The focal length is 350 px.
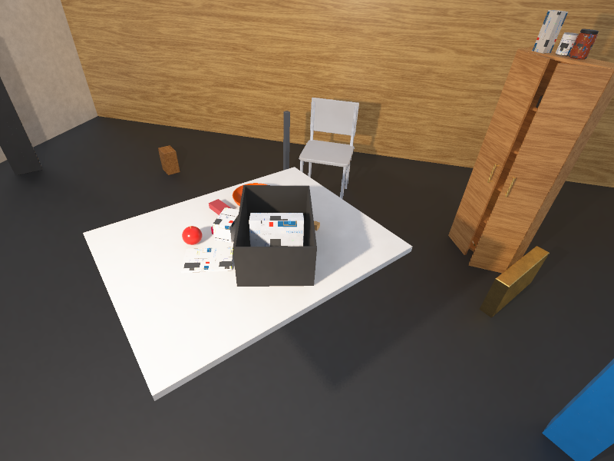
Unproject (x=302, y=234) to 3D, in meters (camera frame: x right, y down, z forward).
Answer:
(-0.015, 0.015, 1.228)

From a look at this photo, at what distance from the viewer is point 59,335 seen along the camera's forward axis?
205.0 centimetres

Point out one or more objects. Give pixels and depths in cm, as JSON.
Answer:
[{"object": "block", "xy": [217, 206], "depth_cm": 149.9}, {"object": "box", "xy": [276, 229], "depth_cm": 121.2}]

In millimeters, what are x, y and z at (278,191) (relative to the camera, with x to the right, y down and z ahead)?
(-114, -154, 1390)

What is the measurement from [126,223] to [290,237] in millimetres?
706

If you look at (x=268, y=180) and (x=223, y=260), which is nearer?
(x=223, y=260)

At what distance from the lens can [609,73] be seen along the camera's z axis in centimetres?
177.6

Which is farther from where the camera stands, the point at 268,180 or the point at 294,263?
the point at 268,180

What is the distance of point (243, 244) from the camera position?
130.9 centimetres

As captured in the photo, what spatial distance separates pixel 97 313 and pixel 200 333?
154.4 centimetres

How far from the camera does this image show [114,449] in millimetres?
1596

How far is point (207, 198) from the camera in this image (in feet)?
5.227

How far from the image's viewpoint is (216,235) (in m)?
1.347

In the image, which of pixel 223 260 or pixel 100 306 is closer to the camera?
pixel 223 260

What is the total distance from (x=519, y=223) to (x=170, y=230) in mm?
2216

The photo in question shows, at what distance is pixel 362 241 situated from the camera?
4.582 feet

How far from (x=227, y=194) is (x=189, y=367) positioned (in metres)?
0.873

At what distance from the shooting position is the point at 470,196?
2.656m
